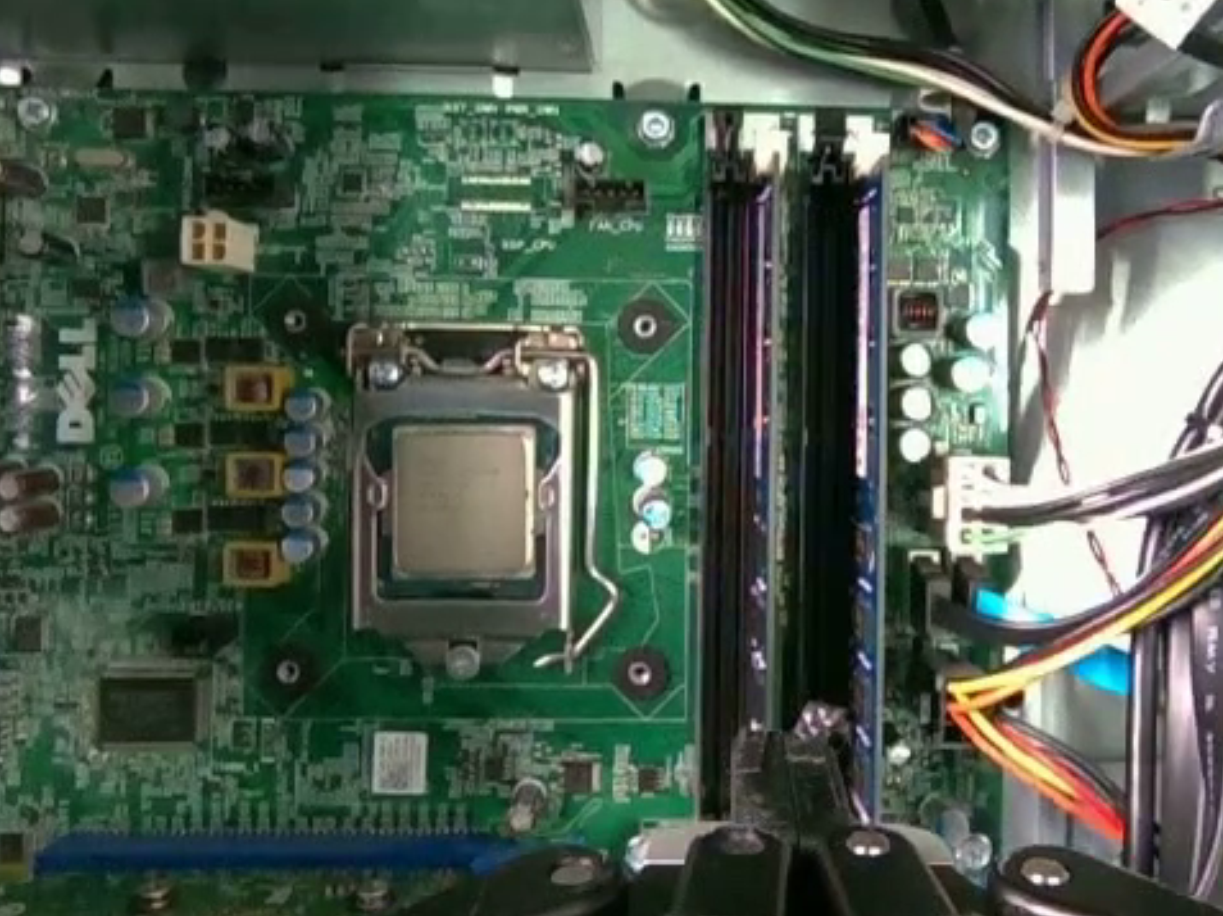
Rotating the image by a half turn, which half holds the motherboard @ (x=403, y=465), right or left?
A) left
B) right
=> B) right
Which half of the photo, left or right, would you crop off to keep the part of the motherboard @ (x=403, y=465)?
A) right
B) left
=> A) right
